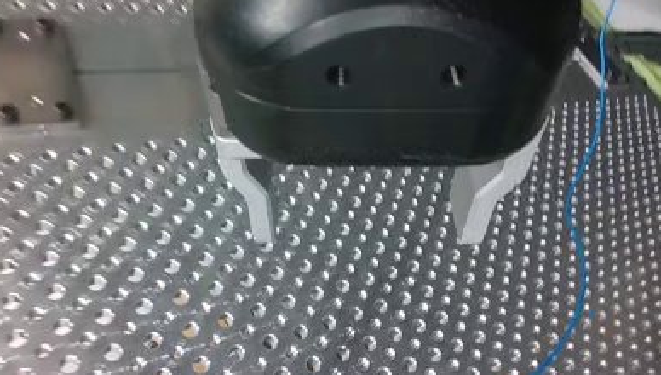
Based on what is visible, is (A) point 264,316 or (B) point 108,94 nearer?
(A) point 264,316

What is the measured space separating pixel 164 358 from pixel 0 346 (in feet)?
0.250

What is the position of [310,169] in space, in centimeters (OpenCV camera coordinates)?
(-1.5, -1.3, 38.5)

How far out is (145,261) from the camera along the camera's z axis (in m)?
0.298

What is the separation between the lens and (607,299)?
1.366ft

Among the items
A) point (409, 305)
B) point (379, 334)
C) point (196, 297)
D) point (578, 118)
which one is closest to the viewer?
point (196, 297)

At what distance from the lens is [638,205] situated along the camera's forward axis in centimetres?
51.1

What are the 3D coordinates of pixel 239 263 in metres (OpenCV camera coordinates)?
(-0.056, 0.047, 0.318)

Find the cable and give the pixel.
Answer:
(573,208)

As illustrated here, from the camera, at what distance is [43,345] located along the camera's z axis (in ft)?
0.832

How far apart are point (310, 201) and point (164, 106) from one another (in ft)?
0.409

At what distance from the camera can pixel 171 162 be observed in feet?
1.133

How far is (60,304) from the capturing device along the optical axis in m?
0.268

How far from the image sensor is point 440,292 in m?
0.360

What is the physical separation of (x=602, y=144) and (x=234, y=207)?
414 mm

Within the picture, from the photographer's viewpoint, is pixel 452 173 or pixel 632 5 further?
pixel 632 5

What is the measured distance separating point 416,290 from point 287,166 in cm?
12.8

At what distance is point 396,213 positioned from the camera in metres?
0.389
